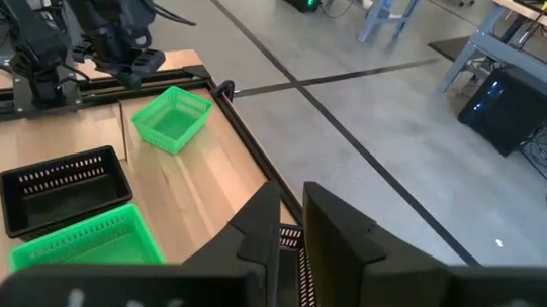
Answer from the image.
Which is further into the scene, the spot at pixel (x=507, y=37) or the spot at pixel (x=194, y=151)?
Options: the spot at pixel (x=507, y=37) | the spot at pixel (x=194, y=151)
the spot at pixel (x=507, y=37)
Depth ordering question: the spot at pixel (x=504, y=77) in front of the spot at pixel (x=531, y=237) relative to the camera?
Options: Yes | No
No
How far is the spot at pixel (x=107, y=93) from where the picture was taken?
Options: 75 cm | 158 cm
75 cm
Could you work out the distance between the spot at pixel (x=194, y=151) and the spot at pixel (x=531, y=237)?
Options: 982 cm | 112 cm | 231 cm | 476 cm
231 cm
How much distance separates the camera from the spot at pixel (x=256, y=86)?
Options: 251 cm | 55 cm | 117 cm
251 cm
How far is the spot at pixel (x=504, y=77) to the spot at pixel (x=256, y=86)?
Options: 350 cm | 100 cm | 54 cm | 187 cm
187 cm
